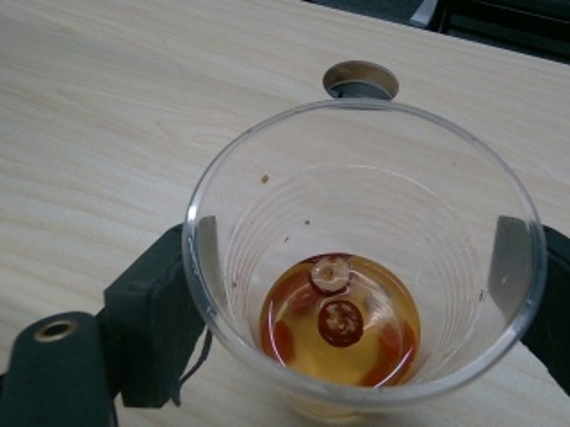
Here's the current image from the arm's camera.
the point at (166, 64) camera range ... 26.7cm
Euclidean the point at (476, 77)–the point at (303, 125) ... 22.1cm
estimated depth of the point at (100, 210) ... 19.7cm
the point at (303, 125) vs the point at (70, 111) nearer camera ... The point at (303, 125)
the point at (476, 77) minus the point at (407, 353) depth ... 14.9cm
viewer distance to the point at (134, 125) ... 23.3cm
